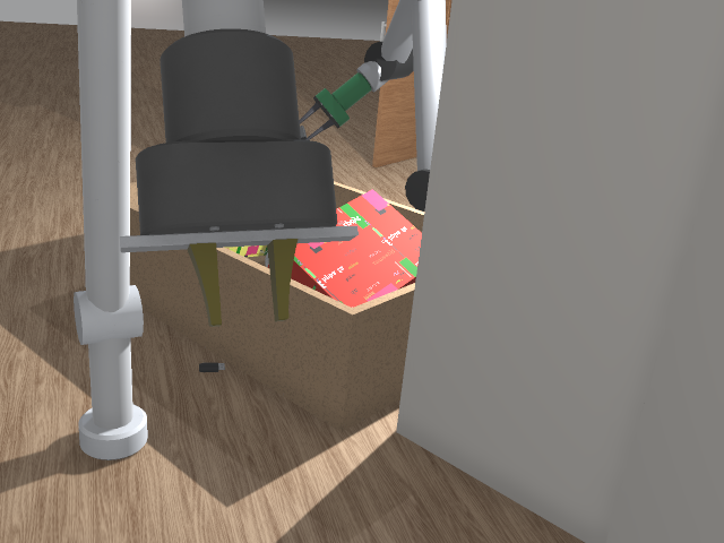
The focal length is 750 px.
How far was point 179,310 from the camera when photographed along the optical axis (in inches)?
45.58

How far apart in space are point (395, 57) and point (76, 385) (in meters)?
0.933

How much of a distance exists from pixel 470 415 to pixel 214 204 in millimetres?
586

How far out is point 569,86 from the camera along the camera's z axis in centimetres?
71.1

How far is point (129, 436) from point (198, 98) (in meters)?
0.591

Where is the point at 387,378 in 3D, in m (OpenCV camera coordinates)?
(0.034, 0.144, 1.008)

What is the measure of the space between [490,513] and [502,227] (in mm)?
325

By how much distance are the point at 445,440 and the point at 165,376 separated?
0.406 meters

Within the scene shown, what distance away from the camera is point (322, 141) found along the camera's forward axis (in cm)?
246.3

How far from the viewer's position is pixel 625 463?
76.5 cm

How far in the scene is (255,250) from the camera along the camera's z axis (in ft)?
4.509

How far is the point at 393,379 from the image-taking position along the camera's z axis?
3.345 ft

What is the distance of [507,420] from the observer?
852 mm

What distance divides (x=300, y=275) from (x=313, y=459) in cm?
27.0

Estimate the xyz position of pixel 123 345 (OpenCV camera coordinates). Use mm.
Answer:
(-270, 84, 837)

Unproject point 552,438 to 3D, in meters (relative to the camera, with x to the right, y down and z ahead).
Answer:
(0.207, 0.182, 0.817)

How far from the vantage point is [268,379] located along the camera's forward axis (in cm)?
104.4

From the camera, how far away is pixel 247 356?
1.066m
